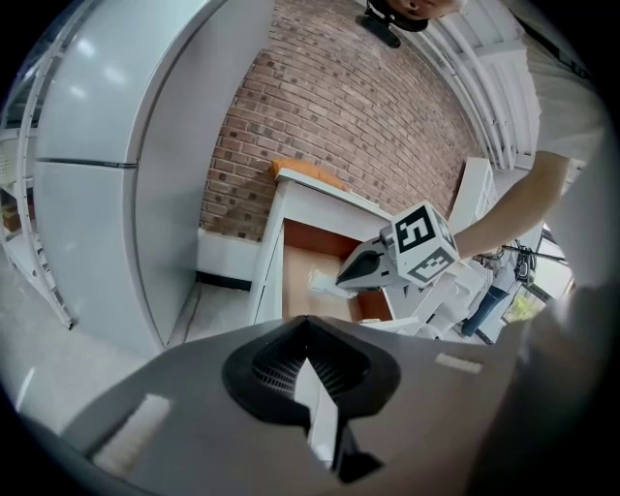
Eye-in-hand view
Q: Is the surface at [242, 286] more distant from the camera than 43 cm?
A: yep
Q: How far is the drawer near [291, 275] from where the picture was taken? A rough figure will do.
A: 15 in
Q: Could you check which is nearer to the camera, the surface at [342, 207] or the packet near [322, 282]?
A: the packet near [322, 282]
